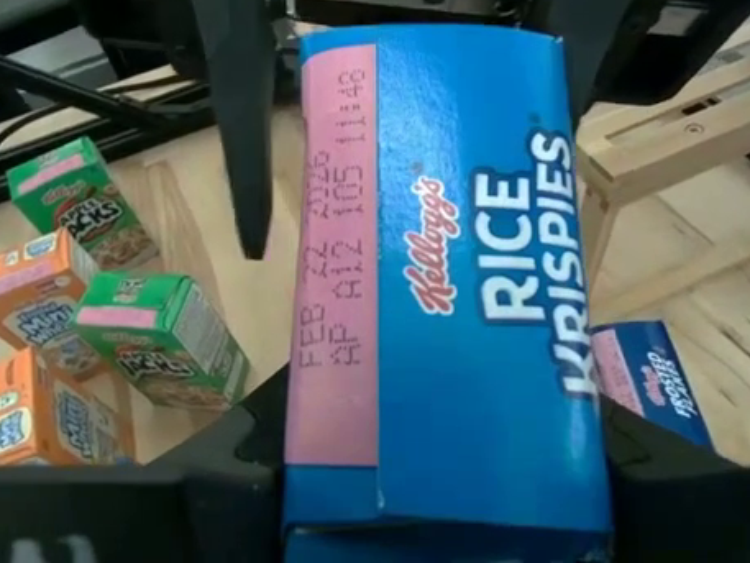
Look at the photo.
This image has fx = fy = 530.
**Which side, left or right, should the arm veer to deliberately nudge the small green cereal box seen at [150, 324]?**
Left.

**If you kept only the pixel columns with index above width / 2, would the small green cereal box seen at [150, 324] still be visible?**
No.

